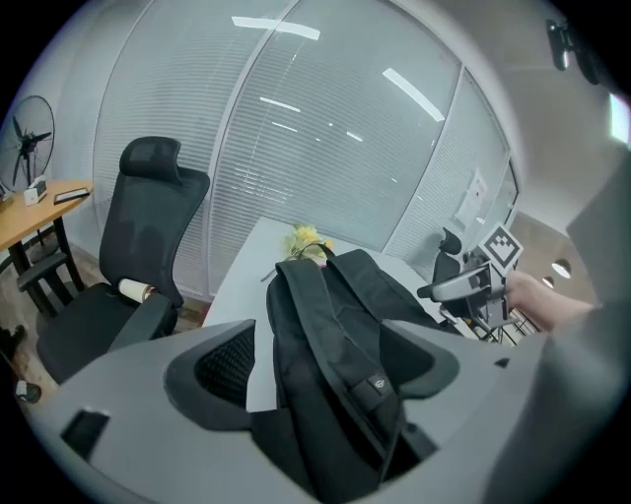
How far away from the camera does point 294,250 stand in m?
0.47

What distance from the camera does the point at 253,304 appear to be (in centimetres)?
28.3

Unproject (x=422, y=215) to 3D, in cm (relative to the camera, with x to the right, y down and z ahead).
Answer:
(72.6, -25.2, 88.6)

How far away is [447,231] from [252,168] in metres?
1.32

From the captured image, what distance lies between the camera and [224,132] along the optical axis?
1.657ft

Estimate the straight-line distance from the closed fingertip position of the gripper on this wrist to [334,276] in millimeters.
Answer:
223

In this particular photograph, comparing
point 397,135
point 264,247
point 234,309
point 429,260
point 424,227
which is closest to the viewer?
point 234,309

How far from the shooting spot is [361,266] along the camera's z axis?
1.051 feet

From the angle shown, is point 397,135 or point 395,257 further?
point 395,257

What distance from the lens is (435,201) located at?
84.9 centimetres

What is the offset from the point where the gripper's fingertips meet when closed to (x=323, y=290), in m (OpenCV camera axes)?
(0.004, 0.015, 0.140)

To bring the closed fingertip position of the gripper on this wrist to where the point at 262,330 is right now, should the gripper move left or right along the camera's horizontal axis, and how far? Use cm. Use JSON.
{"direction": "left", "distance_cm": 10.7}

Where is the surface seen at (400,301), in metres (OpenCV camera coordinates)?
(0.160, 0.097, 0.255)

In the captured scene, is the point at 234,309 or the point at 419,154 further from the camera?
the point at 419,154

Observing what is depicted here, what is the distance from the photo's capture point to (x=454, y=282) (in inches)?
6.86

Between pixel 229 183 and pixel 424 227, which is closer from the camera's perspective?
pixel 229 183

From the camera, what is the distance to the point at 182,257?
766 millimetres

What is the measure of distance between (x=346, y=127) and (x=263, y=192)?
521 mm

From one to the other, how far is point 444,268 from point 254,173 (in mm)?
1295

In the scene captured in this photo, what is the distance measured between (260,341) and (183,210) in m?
0.58

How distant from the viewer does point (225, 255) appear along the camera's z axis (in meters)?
0.82

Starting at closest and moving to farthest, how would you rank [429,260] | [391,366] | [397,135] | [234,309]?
1. [391,366]
2. [234,309]
3. [397,135]
4. [429,260]

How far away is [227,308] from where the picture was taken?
249 mm

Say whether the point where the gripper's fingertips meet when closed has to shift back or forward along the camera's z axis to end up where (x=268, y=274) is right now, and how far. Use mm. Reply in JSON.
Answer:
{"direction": "forward", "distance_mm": 264}

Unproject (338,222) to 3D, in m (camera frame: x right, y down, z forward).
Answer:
(0.123, -0.163, 0.831)

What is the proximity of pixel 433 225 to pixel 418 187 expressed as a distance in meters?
0.36

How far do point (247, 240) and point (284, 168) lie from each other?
408 millimetres
